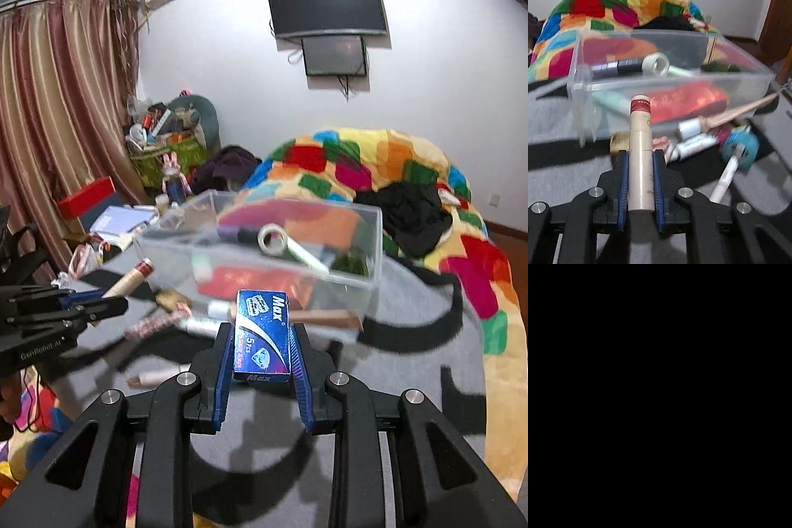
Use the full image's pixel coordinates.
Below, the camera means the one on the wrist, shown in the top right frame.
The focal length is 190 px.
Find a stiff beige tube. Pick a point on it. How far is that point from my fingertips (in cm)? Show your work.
Where the fingertips would meet: pixel (641, 157), depth ≈ 13.1 cm
Stiff beige tube: pixel (640, 153), depth ≈ 11.3 cm
Ahead = object depth − fingertip depth = 11.3 − 13.1 = -1.8 cm
Right of the fingertips ≈ -0.1 cm
Down from the fingertips ≈ -0.8 cm
Straight-line distance = √(ahead² + right² + down²) = √((-1.8)² + (-0.1)² + (-0.8)²) = 2.0 cm
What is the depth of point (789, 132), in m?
0.23
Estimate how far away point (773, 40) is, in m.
1.83
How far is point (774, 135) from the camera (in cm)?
22.8
